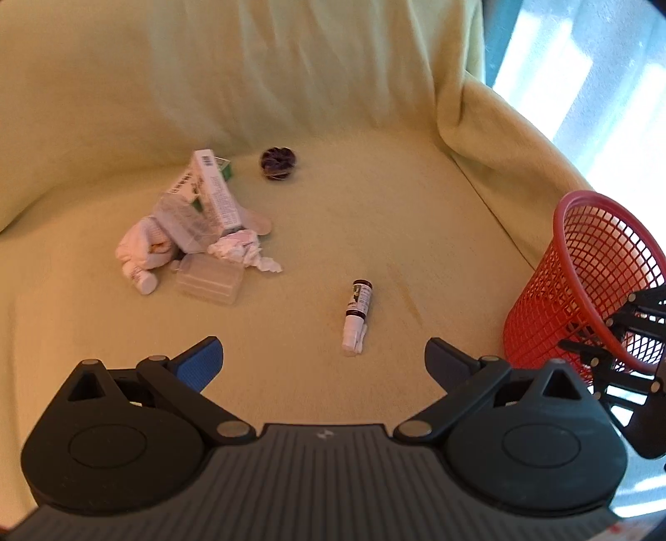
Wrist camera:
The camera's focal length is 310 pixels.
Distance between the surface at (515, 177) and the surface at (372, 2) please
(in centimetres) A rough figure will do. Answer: 38 cm
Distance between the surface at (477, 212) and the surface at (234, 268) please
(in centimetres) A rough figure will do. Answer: 43 cm
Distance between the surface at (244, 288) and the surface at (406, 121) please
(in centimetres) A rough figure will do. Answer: 45 cm
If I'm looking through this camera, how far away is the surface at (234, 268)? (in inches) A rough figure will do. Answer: 15 in
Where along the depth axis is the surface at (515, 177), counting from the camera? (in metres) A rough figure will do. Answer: 0.45 m
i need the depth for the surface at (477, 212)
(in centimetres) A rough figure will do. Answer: 51 cm
